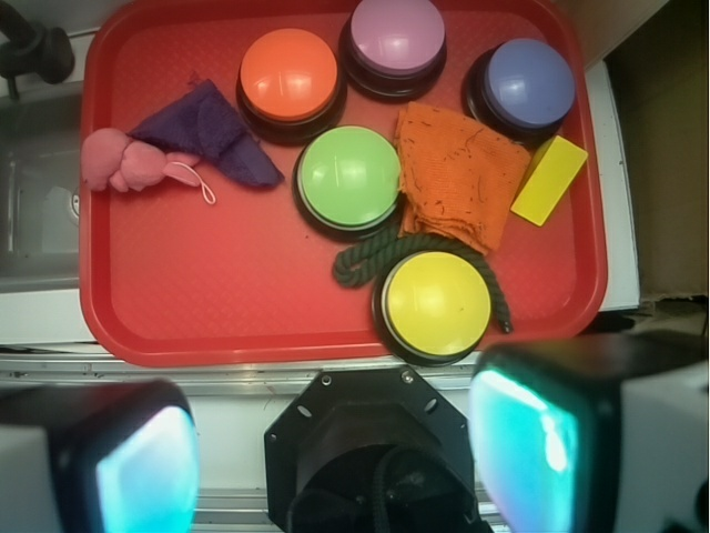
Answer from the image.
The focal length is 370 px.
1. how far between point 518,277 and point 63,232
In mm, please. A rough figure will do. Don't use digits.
three hundred seventy-four millimetres
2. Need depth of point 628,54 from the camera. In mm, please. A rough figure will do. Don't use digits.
two hundred ninety-nine millimetres
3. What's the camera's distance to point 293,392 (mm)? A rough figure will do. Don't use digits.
two hundred seventy-nine millimetres
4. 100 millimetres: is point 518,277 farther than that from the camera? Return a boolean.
true
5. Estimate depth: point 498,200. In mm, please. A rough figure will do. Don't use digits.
two hundred seventy-seven millimetres
